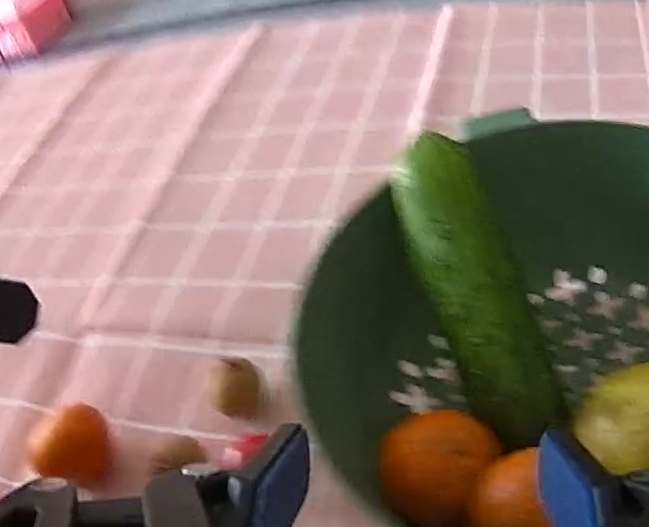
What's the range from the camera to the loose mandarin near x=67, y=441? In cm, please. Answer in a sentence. In this image, the depth of the loose mandarin near x=67, y=441 is roughly 30.2cm.
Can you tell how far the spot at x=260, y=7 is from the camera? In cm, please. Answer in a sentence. The spot at x=260, y=7 sits 164.6cm from the camera.
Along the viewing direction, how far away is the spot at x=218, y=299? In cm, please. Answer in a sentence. The camera sees the spot at x=218, y=299 at a depth of 38.3cm.
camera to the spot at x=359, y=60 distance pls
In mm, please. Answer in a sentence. Measured from the camera, the spot at x=359, y=60 is 520mm away.
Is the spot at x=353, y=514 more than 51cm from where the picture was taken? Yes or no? No
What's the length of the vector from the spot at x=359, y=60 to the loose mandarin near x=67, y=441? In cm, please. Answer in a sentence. The real-world distance between the spot at x=359, y=60 and the loose mandarin near x=67, y=441 is approximately 35.2cm.
